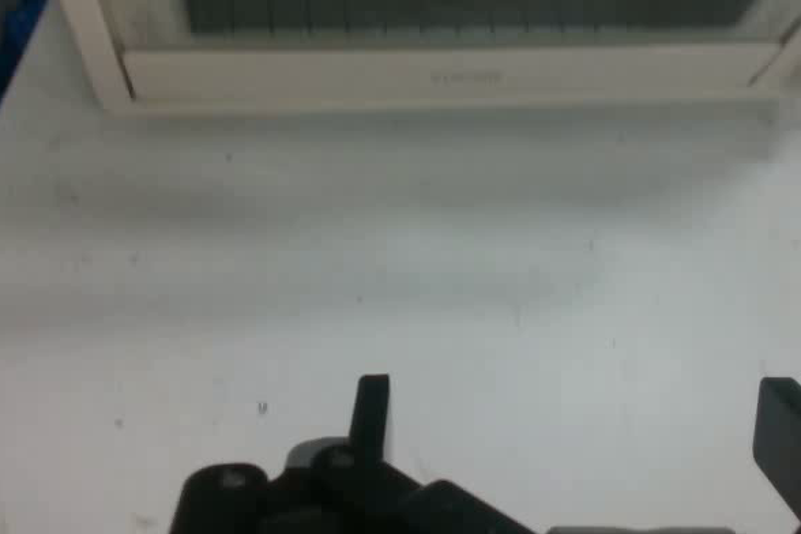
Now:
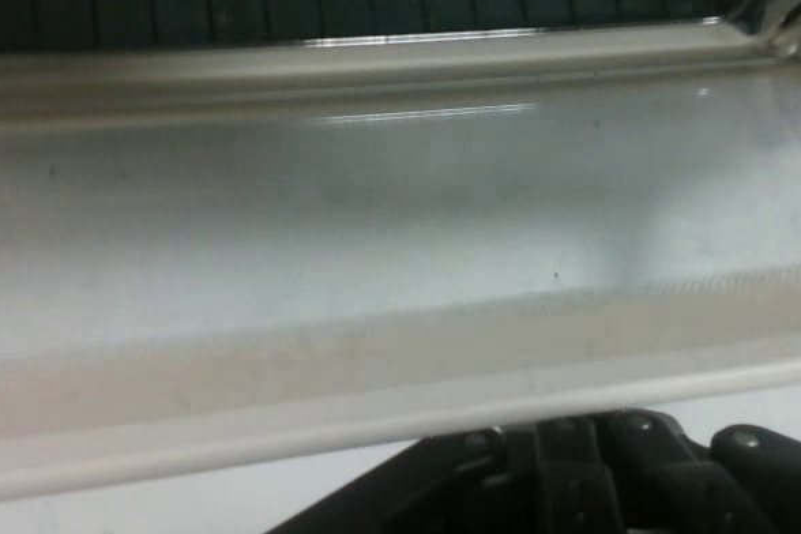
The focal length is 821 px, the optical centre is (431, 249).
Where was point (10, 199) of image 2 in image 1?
[208, 163]
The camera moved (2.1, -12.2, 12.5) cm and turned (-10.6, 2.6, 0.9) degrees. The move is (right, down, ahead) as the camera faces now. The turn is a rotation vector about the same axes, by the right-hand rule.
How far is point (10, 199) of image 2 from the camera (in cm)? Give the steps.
Match in image 1: (208, 163)
Lens distortion: small
Without the rotation = (208, 163) rotated by (10.6, -2.6, -0.9) degrees = (155, 6)
Parallax in y = 6 - 199 = -193 px
Pixels from centre = 6 - 249 = -243 px
Depth = (focal length · move down - pixels from centre · move ahead) / parallax = (821 · (-12.2) - (-243) · 12.5) / (-193) = (-10016.2 - (-3037.5)) / (-193) = -6978.7 / (-193) = 36.2 cm
